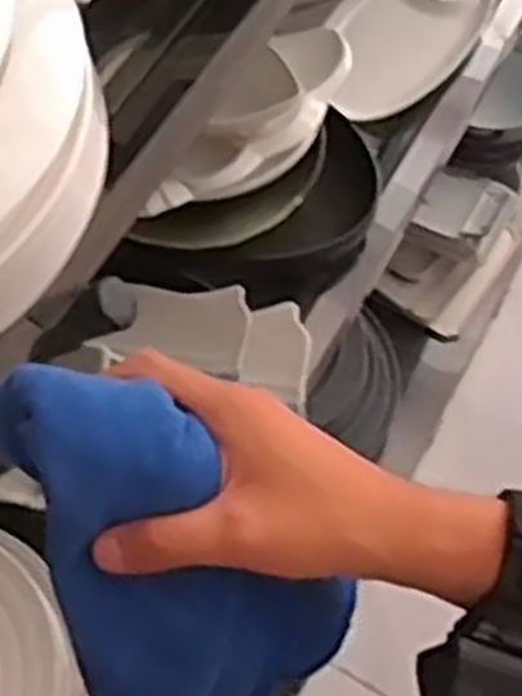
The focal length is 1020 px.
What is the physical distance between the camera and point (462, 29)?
1111mm

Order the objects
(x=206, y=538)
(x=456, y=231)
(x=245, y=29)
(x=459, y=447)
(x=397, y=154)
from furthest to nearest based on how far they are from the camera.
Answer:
(x=459, y=447), (x=456, y=231), (x=397, y=154), (x=245, y=29), (x=206, y=538)

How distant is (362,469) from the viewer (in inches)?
17.28

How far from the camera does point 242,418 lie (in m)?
0.43

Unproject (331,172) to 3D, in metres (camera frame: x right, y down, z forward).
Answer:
(0.066, -0.163, 0.950)

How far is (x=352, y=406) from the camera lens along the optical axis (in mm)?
1402

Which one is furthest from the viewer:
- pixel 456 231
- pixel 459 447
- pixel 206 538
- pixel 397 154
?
pixel 459 447

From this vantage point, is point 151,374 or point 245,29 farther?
point 245,29

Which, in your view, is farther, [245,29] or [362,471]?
[245,29]

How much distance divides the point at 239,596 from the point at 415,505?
0.08m

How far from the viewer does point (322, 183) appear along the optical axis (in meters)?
0.95

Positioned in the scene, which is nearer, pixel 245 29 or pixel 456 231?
pixel 245 29

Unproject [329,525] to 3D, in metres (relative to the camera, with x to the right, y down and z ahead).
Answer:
(0.026, 0.068, 0.417)

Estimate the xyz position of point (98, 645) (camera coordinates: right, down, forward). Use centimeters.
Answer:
(-6.7, 11.9, 43.0)

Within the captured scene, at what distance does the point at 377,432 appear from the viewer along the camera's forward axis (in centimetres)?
142.0

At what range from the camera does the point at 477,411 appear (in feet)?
5.55

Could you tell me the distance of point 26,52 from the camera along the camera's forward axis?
2.013 feet

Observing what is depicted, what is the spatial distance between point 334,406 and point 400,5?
541 millimetres

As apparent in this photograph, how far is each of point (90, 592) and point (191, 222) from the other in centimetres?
53.3

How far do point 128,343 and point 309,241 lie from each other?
0.710 ft

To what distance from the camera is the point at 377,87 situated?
3.582 feet

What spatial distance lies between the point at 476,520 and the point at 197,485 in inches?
4.27

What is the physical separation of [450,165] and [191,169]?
0.67 meters
